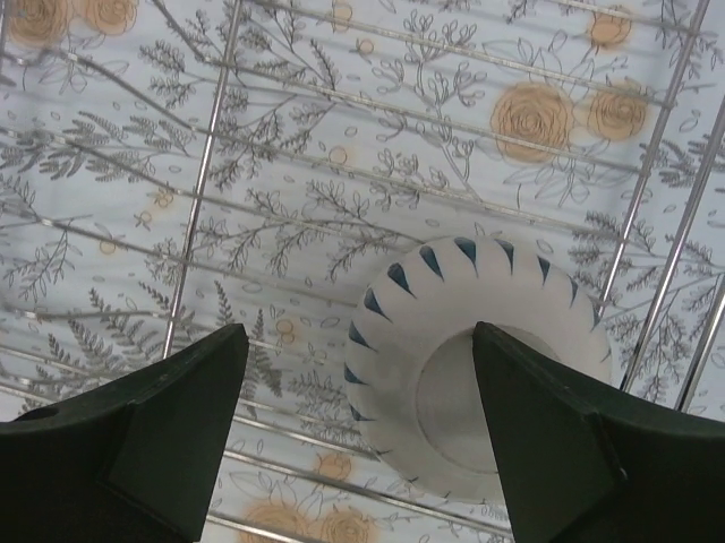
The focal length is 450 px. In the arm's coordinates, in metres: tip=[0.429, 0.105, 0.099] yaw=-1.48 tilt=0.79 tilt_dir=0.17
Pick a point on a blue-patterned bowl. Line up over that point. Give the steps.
Blue-patterned bowl: at (414, 398)
Where the gripper would land: (363, 324)
Error right in the image ≈ 0.020 m
Error up in the image ≈ -0.027 m
Image right, in the arm's axes = (cos(yaw), sin(yaw)) = (cos(-1.48), sin(-1.48)) = (0.091, -0.996)
Image up, in the arm's axes = (-sin(yaw), cos(yaw)) = (0.996, 0.091)
Move = error right * image right + error up * image up = 0.020 * (0.091, -0.996) + (-0.027) * (0.996, 0.091) = (-0.025, -0.022) m
New position = tip + move = (0.429, 0.105) + (-0.025, -0.022) = (0.404, 0.083) m
Length of the move = sqrt((-0.025)^2 + (-0.022)^2) = 0.033 m
Lined up to begin with (within 0.02 m)? 0.033 >= 0.02, so no
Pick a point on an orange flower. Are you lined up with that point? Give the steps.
Orange flower: at (111, 17)
Where the gripper would land: (363, 324)
Error right in the image ≈ -0.134 m
Error up in the image ≈ 0.145 m
Image right, in the arm's axes = (cos(yaw), sin(yaw)) = (cos(-1.48), sin(-1.48)) = (0.091, -0.996)
Image up, in the arm's axes = (-sin(yaw), cos(yaw)) = (0.996, 0.091)
Move = error right * image right + error up * image up = -0.134 * (0.091, -0.996) + 0.145 * (0.996, 0.091) = (0.132, 0.147) m
New position = tip + move = (0.429, 0.105) + (0.132, 0.147) = (0.561, 0.252) m
Length of the move = sqrt(0.132^2 + 0.147^2) = 0.198 m
Lined up (within 0.02 m)? 0.198 >= 0.02, so no
